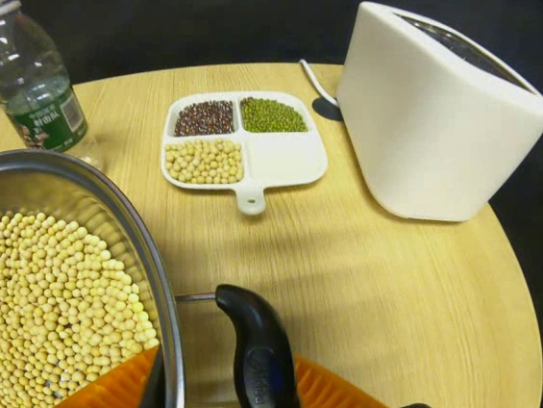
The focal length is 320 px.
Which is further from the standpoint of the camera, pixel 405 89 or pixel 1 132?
pixel 1 132

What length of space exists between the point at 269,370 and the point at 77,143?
0.810 feet

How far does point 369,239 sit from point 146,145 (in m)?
0.243

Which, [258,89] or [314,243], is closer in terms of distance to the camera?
[314,243]

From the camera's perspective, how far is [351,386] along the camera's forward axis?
9.8cm

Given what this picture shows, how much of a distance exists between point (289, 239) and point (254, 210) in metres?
0.040

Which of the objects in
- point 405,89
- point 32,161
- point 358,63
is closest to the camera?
point 32,161

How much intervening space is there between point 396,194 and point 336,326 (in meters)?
0.125

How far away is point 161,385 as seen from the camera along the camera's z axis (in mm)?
91

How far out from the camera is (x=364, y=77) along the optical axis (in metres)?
0.277

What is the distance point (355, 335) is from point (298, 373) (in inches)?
3.88

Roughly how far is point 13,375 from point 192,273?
0.522 feet

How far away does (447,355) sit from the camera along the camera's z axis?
183 millimetres

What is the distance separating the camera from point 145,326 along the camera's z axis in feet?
0.489

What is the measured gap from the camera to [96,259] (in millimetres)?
173

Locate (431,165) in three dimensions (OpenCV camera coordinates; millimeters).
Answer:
(120, -33, 206)

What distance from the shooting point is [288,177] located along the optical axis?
26.5 centimetres

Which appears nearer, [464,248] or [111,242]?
[111,242]

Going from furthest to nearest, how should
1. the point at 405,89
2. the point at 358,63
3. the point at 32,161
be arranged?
1. the point at 358,63
2. the point at 405,89
3. the point at 32,161

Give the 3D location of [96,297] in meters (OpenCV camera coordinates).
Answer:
(-0.106, 0.066, 0.159)

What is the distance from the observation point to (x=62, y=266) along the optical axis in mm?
167

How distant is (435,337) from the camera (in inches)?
7.60

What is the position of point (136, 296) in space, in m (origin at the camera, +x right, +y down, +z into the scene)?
(-0.077, 0.062, 0.160)
